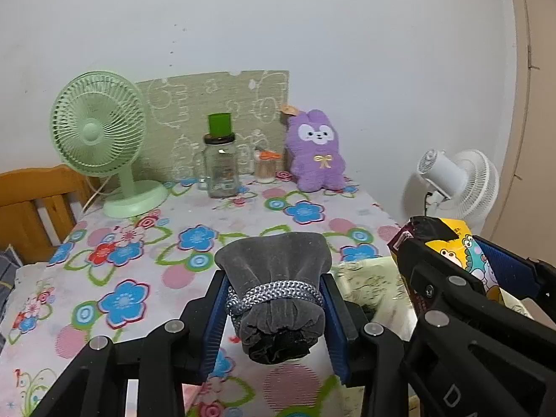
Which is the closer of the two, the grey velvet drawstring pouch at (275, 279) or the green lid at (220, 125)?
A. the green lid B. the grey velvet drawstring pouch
B
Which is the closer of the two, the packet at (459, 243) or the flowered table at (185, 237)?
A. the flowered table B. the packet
B
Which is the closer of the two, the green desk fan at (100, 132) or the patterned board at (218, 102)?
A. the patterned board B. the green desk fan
B
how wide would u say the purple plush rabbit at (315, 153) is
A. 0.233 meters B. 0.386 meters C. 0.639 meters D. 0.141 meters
D
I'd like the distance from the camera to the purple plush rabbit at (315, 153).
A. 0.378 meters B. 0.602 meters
B
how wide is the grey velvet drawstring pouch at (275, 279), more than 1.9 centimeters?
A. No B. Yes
B
